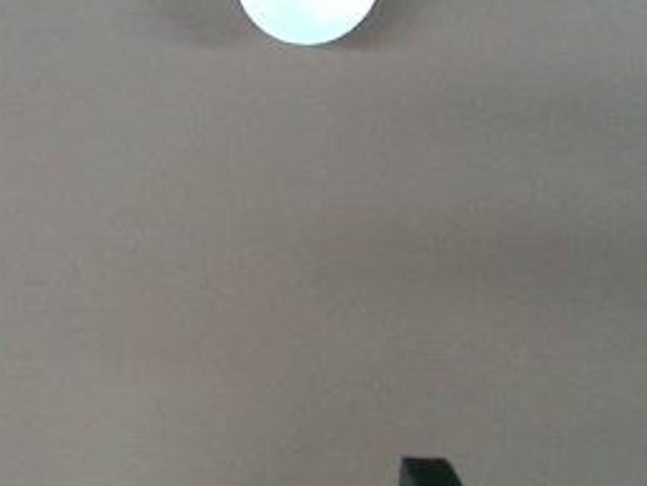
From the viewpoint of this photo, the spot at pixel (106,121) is 0.605 meters away.
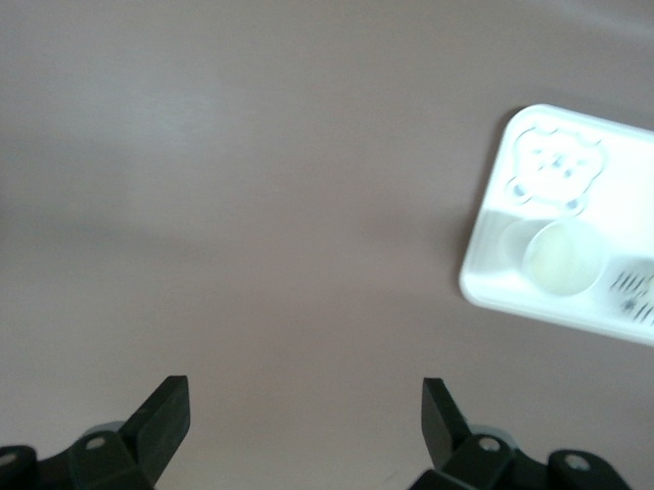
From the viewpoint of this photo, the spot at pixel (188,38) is 0.401 meters away.
